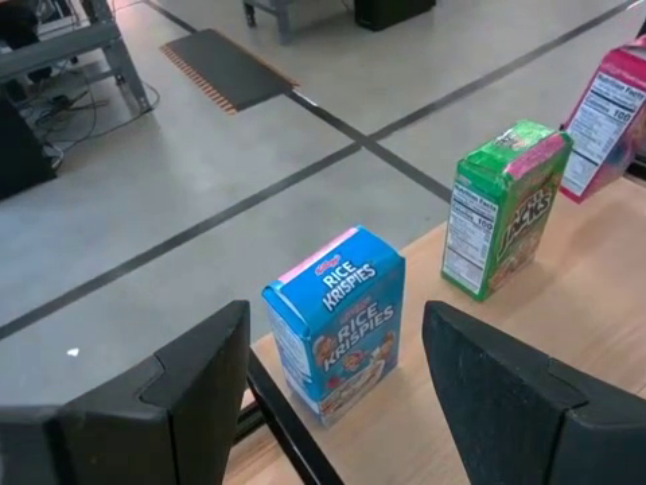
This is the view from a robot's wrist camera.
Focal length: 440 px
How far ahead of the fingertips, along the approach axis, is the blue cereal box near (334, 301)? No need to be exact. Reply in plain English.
10 cm from the fingertips.
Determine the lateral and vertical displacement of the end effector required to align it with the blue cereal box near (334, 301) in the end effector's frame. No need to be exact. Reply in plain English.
The gripper should go 1 cm right and 5 cm down.
